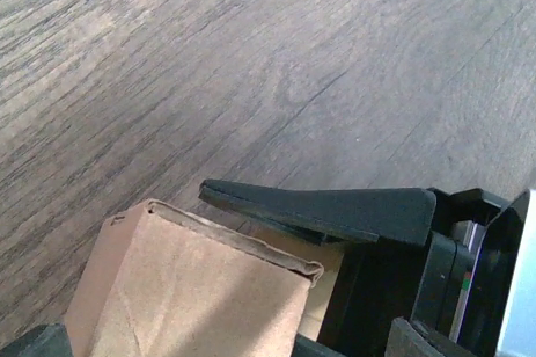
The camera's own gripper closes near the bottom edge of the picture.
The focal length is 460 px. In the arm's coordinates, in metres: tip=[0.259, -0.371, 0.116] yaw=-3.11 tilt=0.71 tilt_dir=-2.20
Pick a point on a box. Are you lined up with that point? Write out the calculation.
Box: pixel (184, 313)
Where the gripper would land if lowered straight down: (171, 321)
Offset right in the image: about 0.003 m
Offset up in the image: about 0.002 m
Image right, in the arm's axes = (cos(yaw), sin(yaw)) = (cos(-3.11), sin(-3.11)) = (-1.000, -0.032)
Image up, in the arm's axes = (-sin(yaw), cos(yaw)) = (0.032, -1.000)
Move = offset right * image right + offset up * image up = 0.003 * (-1.000, -0.032) + 0.002 * (0.032, -1.000) = (-0.003, -0.002) m
Target = tip + move = (0.259, -0.371) + (-0.003, -0.002) = (0.256, -0.373) m
Length of the move = sqrt((-0.003)^2 + (-0.002)^2) = 0.004 m
Lined up (within 0.02 m)? 0.004 < 0.02, so yes
